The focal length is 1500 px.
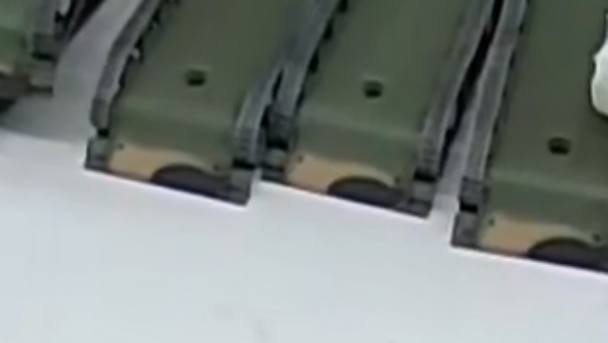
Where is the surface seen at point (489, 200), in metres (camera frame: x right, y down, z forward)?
(0.044, 0.007, 0.355)

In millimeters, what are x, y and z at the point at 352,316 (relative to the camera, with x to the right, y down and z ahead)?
(11, 34, 346)

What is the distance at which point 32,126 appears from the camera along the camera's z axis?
38.7 cm

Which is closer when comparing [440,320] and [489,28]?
[440,320]

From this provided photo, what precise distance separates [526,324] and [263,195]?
2.94 inches

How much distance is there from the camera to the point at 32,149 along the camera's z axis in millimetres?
385

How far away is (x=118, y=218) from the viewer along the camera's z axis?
37.0 centimetres

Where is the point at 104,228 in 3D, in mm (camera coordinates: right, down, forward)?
(-48, 14, 368)

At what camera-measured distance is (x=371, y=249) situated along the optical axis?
358 mm

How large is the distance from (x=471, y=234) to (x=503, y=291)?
17mm

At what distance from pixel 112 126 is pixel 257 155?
1.49 inches

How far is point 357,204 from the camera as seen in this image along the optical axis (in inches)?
14.47

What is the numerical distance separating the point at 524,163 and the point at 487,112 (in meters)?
0.016

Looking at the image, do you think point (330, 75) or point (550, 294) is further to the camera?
point (330, 75)

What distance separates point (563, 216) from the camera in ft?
1.157

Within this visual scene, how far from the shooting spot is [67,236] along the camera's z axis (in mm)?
367

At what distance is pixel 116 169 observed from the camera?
0.376 m

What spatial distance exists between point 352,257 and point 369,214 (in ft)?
0.043

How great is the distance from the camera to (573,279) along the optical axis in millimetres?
348

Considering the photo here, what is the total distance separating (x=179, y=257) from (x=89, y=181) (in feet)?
0.111
